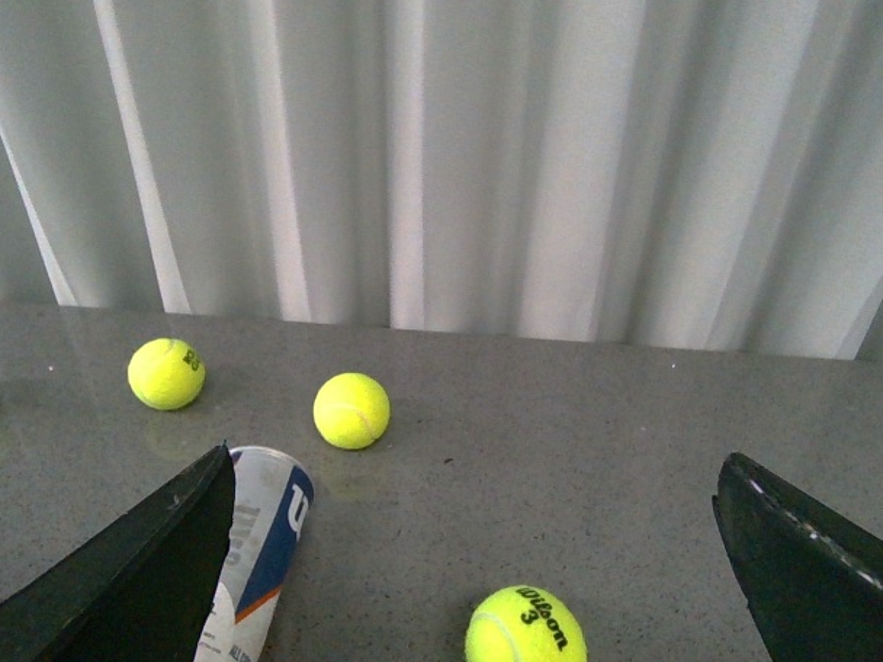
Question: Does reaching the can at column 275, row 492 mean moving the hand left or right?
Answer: left

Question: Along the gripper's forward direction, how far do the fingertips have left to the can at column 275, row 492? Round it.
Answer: 8 inches

